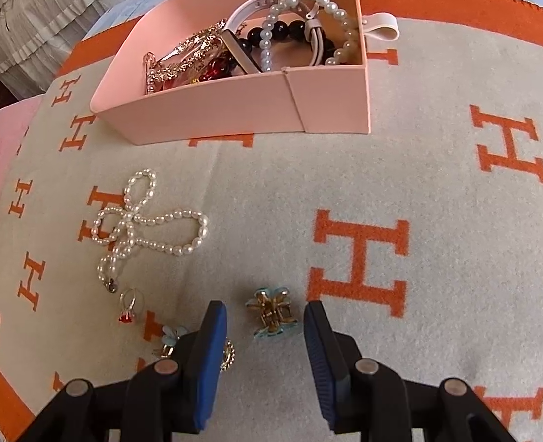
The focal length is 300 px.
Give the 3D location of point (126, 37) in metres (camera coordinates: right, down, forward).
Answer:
(-0.174, -0.225, 0.287)

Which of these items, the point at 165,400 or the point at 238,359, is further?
the point at 238,359

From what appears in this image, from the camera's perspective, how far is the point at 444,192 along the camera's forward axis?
13.1cm

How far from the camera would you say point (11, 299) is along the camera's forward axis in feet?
0.682

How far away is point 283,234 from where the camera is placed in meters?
0.148

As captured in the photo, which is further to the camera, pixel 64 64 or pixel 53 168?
pixel 64 64

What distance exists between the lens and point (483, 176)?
0.415 feet

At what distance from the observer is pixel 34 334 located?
0.183m

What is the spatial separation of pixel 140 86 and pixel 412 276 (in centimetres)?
23.6

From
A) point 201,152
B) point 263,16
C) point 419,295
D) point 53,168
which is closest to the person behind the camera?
point 419,295

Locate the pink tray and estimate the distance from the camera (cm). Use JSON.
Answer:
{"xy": [214, 113], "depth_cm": 15.8}

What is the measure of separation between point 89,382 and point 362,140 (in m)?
0.158

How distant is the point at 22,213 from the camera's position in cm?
23.9

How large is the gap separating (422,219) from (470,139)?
58 mm

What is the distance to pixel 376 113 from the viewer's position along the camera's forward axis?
0.156 meters

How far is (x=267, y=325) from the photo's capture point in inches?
5.13

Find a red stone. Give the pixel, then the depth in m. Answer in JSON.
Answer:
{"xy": [129, 304], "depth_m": 0.161}

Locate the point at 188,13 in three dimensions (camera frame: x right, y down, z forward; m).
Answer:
(-0.071, -0.181, 0.210)

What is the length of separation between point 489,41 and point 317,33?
13.6cm

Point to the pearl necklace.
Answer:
[145,226]
